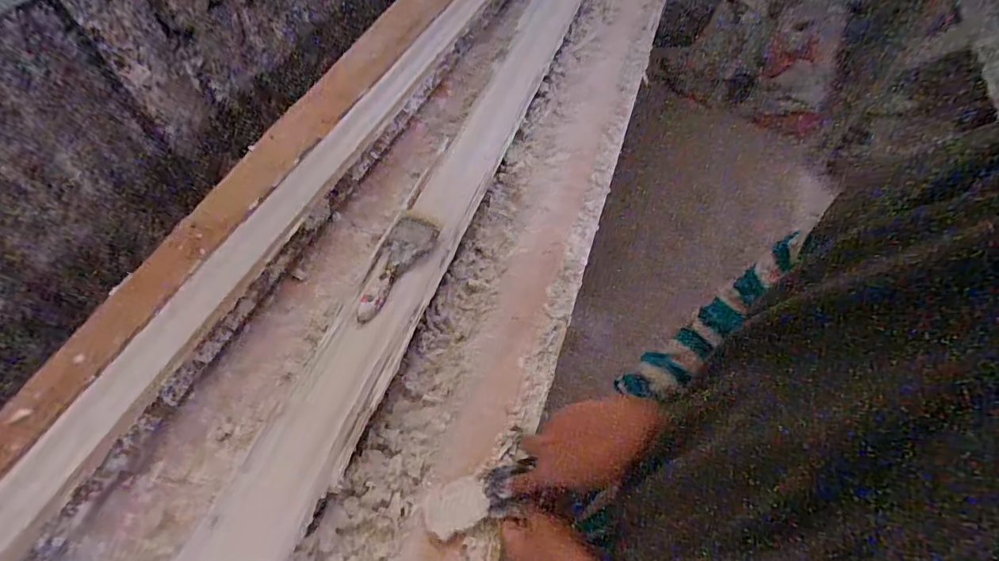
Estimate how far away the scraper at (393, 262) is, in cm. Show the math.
Edge pixels: (437, 225), (356, 320)
Real size ~ 15.8 cm
Size in the image = sqrt((437 - 356)**2 + (320 - 225)**2) = 125 px
Focal length ~ 480 px
Depth = focal length * real size / size in the image = 480 * 15.8 / 125 = 60.7 cm
